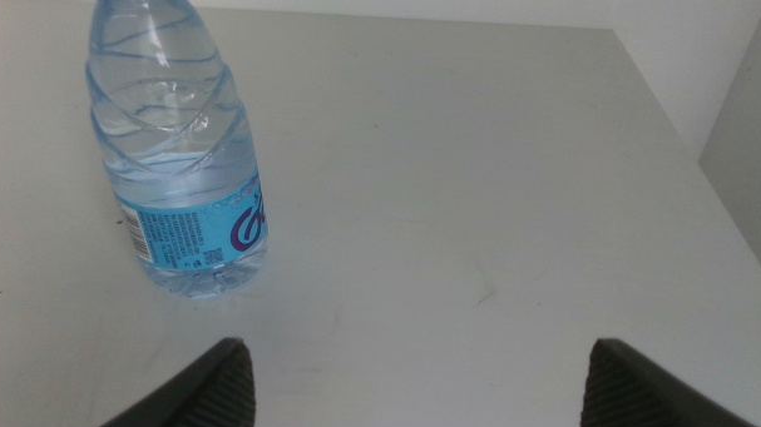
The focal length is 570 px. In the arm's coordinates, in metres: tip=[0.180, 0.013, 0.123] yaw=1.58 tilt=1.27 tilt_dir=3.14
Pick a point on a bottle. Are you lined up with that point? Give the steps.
Bottle: at (171, 125)
Where the gripper would land if lowered vertically: below the picture
Error right in the picture ≈ -0.093 m
Error up in the picture ≈ 0.126 m
Picture right, in the arm's axes = (cos(yaw), sin(yaw)) = (cos(1.58), sin(1.58)) = (-0.009, 1.000)
Picture up, in the arm's axes = (-sin(yaw), cos(yaw)) = (-1.000, -0.009)
Move = error right · picture right + error up · picture up = -0.093 · (-0.009, 1.000) + 0.126 · (-1.000, -0.009) = (-0.125, -0.094) m
New position = tip + move = (0.180, 0.013) + (-0.125, -0.094) = (0.055, -0.081) m
Length of the move = √((-0.125)² + (-0.094)²) = 0.156 m
Lined up (within 0.02 m)? 0.156 ≥ 0.02, so no
